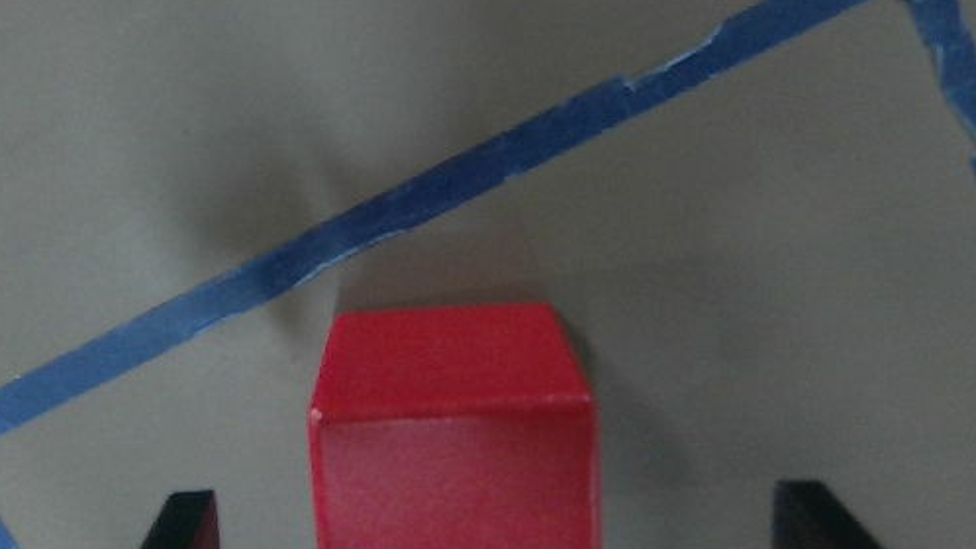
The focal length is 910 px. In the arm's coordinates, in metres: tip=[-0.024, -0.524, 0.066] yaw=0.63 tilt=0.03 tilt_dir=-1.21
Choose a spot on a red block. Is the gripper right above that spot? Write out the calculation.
Red block: pixel (455, 412)
Spot straight below the gripper: (489, 506)
Error right in the picture ≈ -0.006 m
Error up in the picture ≈ 0.019 m
Picture right, in the arm's axes = (cos(yaw), sin(yaw)) = (cos(0.63), sin(0.63)) = (0.808, 0.589)
Picture up, in the arm's axes = (-sin(yaw), cos(yaw)) = (-0.589, 0.808)
Move = error right * picture right + error up * picture up = -0.006 * (0.808, 0.589) + 0.019 * (-0.589, 0.808) = (-0.016, 0.012) m
New position = tip + move = (-0.024, -0.524) + (-0.016, 0.012) = (-0.040, -0.512) m
Length of the move = sqrt((-0.016)^2 + 0.012^2) = 0.02000 m
Lined up (within 0.02 m)? 0.02000 >= 0.02, so no
